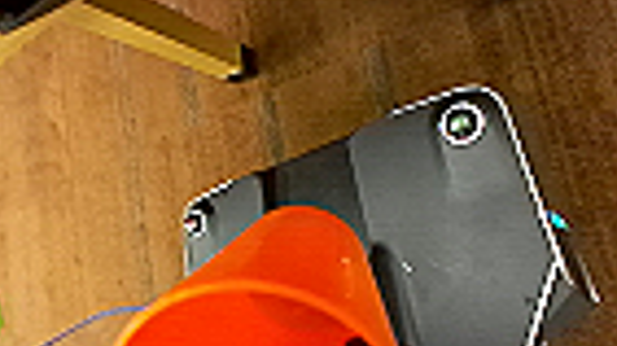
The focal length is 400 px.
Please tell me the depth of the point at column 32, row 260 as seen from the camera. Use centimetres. 177.5 centimetres.
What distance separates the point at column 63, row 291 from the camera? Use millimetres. 1620 millimetres.
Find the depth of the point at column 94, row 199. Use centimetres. 152.1 centimetres.
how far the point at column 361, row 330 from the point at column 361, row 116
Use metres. 0.840 metres.
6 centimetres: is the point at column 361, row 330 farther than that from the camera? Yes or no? Yes.
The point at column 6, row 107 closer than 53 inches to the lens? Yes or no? No.
